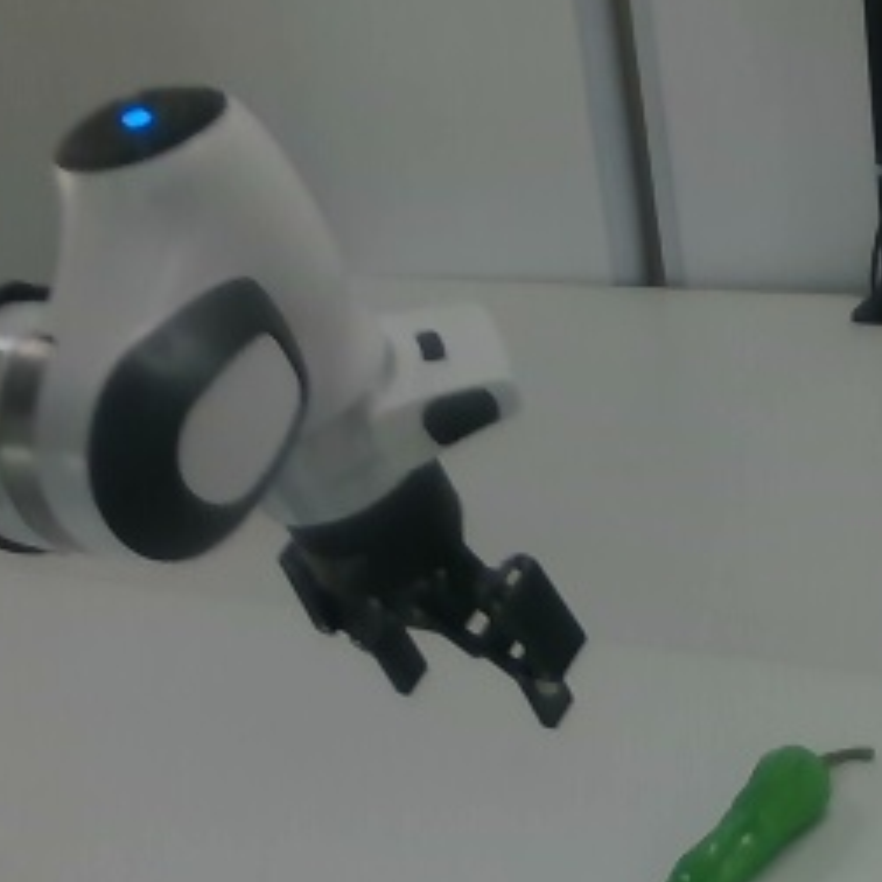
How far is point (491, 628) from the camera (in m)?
0.99
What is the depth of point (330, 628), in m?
1.05
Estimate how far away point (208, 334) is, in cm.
78.8
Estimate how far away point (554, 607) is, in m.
0.97
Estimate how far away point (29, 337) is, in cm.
79.3
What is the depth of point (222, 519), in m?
0.81
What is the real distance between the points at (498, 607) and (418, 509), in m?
0.06
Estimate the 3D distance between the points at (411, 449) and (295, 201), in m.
0.12
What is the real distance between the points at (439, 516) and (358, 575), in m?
0.04
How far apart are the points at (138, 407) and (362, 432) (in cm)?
13.3
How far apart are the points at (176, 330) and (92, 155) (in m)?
0.08
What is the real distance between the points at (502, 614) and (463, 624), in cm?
4.0
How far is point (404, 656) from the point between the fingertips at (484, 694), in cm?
4.7
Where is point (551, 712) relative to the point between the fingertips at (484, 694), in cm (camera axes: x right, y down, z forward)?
3.4, 0.9, -3.6
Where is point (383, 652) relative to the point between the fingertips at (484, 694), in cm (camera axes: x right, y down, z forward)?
-5.0, -2.1, -0.2
